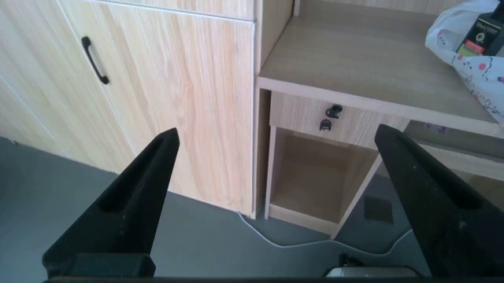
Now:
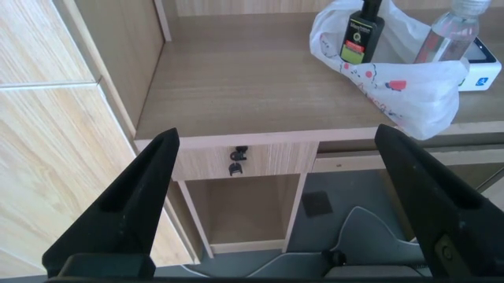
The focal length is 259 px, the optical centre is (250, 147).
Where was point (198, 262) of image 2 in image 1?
[254, 218]
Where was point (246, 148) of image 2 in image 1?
[341, 108]
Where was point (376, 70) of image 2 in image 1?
[492, 63]
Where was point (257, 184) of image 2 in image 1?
[326, 169]
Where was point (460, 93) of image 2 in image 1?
out of view
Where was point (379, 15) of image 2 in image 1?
out of view
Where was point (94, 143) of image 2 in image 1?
[229, 72]
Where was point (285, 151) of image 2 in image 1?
[374, 123]
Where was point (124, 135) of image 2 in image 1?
[252, 70]
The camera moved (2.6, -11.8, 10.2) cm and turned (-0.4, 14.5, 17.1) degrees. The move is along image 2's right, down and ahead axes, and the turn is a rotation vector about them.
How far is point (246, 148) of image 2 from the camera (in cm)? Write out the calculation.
In image 1: (341, 108)
Lens distortion: small
Corrected for the turn = (341, 108) rotated by (0.4, -14.5, -17.1) degrees = (258, 94)
Disparity in y = 94 - 148 = -54 px
Pixels from centre = 94 - 147 = -53 px
Depth = (focal length × move down - pixels from centre × move ahead) / disparity = (259 × (-11.8) - (-53) × 10.2) / (-54) = (-3056.2 - (-540.6)) / (-54) = -2515.6 / (-54) = 46.6 cm
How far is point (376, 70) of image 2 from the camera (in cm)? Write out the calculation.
In image 1: (492, 63)
Lens distortion: small
Corrected for the turn = (492, 63) rotated by (0.4, -14.5, -17.1) degrees = (364, 26)
Disparity in y = 26 - 70 = -44 px
Pixels from centre = 26 - 147 = -121 px
Depth = (focal length × move down - pixels from centre × move ahead) / disparity = (259 × (-11.8) - (-121) × 10.2) / (-44) = (-3056.2 - (-1234.2)) / (-44) = -1822 / (-44) = 41.4 cm
